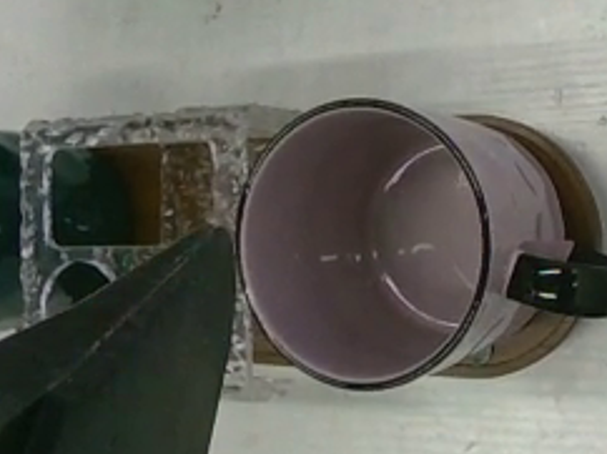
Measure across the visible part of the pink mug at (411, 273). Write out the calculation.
Physical size ≈ 8.5 cm
Edge pixels: (353, 100), (443, 369)
Apparent size = √((443 − 353)² + (369 − 100)²) = 284 px
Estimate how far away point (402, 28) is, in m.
0.430
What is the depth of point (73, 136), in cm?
35.7
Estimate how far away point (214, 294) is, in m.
0.138
